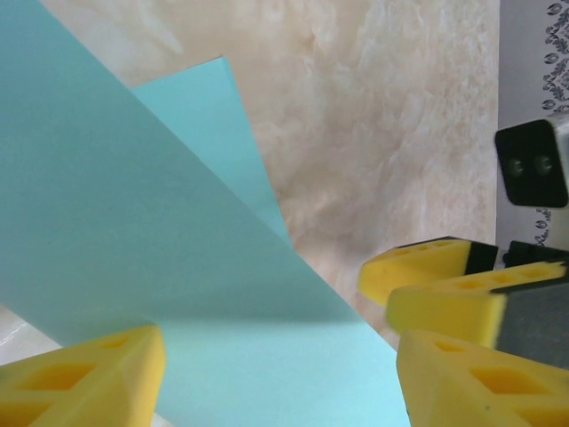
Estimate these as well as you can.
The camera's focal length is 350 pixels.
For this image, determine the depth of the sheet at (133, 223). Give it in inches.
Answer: Approximately 3.1 in.
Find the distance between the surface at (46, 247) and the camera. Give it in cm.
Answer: Approximately 7.8 cm.
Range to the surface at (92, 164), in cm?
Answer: Approximately 7.3 cm.
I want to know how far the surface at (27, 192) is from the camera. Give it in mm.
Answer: Approximately 73 mm.
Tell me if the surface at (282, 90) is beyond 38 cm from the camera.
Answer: No.
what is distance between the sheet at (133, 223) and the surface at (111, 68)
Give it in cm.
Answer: Approximately 6.9 cm.
